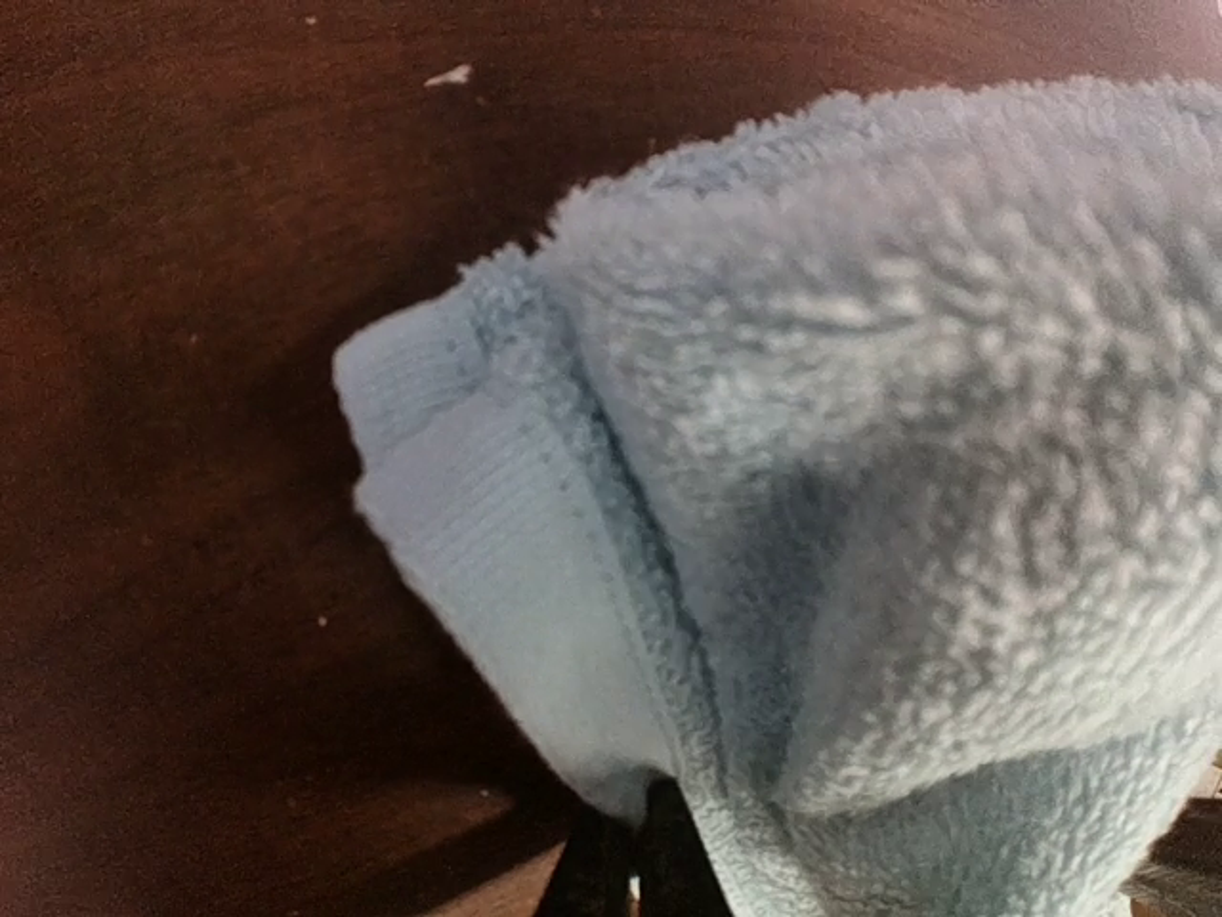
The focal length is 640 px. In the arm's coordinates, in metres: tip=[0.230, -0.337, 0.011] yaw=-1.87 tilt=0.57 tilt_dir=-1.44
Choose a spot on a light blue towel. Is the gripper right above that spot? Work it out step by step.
Light blue towel: pixel (799, 482)
Going straight down, the gripper lands at: (617, 792)
Error right in the image ≈ -0.002 m
Error up in the image ≈ 0.059 m
Image right, in the arm's axes = (cos(yaw), sin(yaw)) = (cos(-1.87), sin(-1.87)) = (-0.295, -0.956)
Image up, in the arm's axes = (-sin(yaw), cos(yaw)) = (0.956, -0.295)
Move = error right × image right + error up × image up = -0.002 × (-0.295, -0.956) + 0.059 × (0.956, -0.295) = (0.057, -0.015) m
Target = tip + move = (0.230, -0.337) + (0.057, -0.015) = (0.287, -0.352) m
Distance to move = √(0.057² + (-0.015)²) = 0.059 m
Lined up (within 0.02 m)? 0.059 ≥ 0.02, so no
